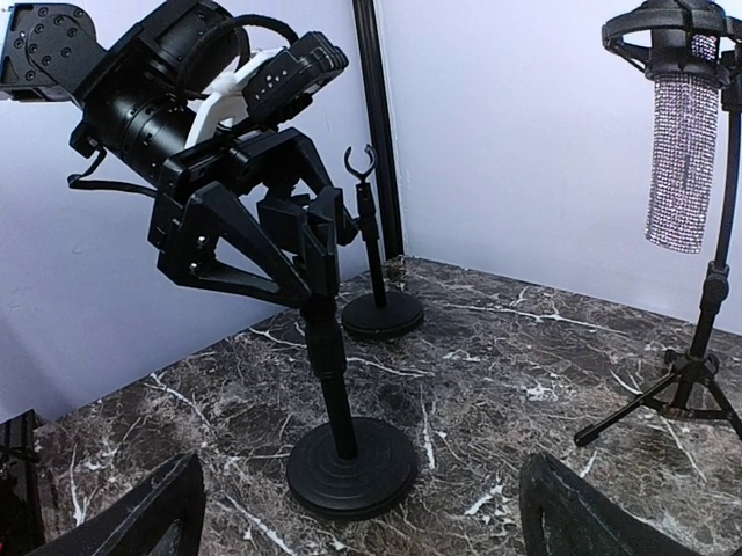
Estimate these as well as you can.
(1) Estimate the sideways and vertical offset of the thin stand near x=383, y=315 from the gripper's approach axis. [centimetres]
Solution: The sideways and vertical offset from the gripper's axis to the thin stand near x=383, y=315 is 2.9 cm right and 18.3 cm down.
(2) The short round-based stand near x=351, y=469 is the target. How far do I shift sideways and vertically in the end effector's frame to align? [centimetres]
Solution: To line the gripper up with the short round-based stand near x=351, y=469 in its own frame, it should move 0.7 cm left and 17.2 cm down.
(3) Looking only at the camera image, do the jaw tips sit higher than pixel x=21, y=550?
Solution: Yes.
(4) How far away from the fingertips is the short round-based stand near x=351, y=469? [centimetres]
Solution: 21.7 cm, roughly.
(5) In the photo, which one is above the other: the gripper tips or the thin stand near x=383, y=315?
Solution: The thin stand near x=383, y=315 appears above the gripper tips in the photo.
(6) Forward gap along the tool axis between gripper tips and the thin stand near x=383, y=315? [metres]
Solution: 0.392 m from the fingertips.
